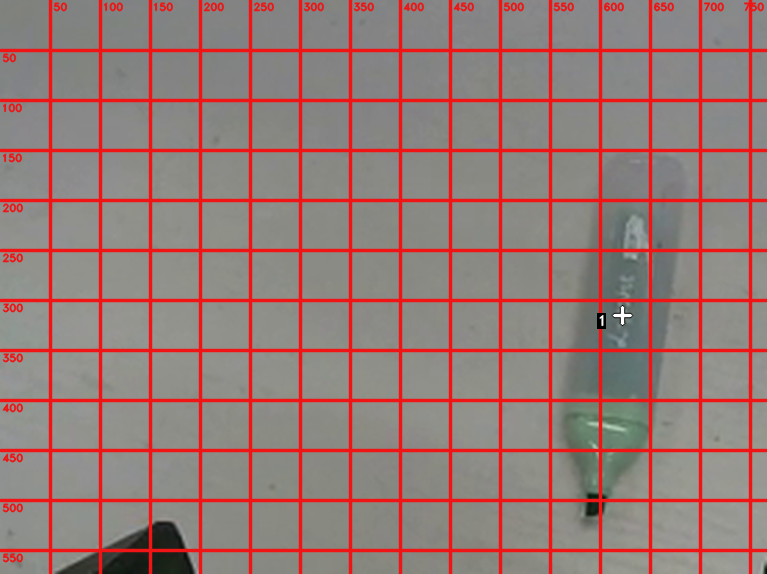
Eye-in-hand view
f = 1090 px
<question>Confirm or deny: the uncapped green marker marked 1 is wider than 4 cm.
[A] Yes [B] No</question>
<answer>B</answer>
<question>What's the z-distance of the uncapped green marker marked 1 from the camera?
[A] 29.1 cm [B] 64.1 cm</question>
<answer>A</answer>
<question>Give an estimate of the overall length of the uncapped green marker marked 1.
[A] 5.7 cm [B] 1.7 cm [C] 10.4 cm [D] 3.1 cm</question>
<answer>C</answer>
